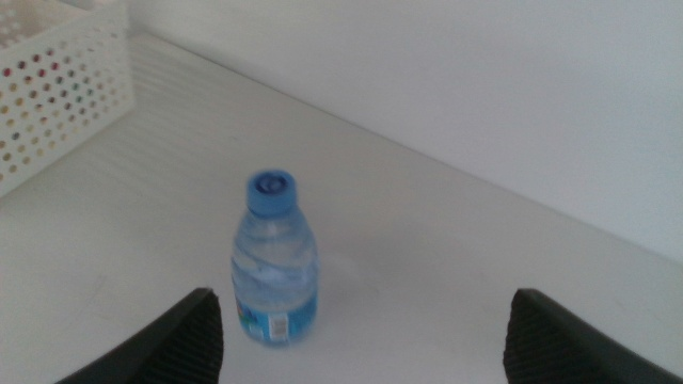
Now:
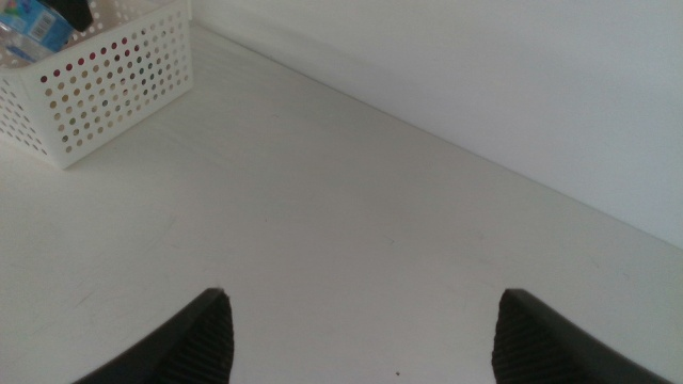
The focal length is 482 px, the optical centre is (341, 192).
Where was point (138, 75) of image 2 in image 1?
[59, 98]
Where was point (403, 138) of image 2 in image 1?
[386, 162]
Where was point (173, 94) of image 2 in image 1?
[109, 117]
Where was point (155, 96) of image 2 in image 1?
[85, 122]
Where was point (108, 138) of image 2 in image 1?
[24, 178]
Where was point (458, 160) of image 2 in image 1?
[451, 187]
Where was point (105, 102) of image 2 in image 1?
[16, 135]
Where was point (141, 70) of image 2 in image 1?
[64, 92]
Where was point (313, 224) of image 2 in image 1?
hidden
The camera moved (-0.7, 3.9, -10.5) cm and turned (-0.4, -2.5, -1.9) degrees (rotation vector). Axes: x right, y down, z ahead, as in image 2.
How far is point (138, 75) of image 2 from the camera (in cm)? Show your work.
Match in image 1: (59, 98)
Lens distortion: small
With the camera's turn undone = (59, 98) rotated by (0.4, 2.5, 1.9) degrees = (89, 88)
Disparity in x = 89 − 138 = -49 px
Pixels from centre = 89 − 341 = -252 px
Depth = (focal length × move right − pixels from centre × move ahead) / disparity = (482 × (-0.7) − (-252) × (-10.5)) / (-49) = (-337.4 − 2646) / (-49) = -2983.4 / (-49) = 60.9 cm
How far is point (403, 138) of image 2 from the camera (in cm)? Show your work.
Match in image 1: (386, 162)
Lens distortion: small
With the camera's turn undone = (386, 162) rotated by (0.4, 2.5, 1.9) degrees = (408, 160)
Disparity in y = 160 − 138 = 22 px
Pixels from centre = 160 − 192 = -32 px
Depth = (focal length × move down − pixels from centre × move ahead) / disparity = (482 × 3.9 − (-32) × (-10.5)) / 22 = (1879.8 − 336) / 22 = 1543.8 / 22 = 70.2 cm
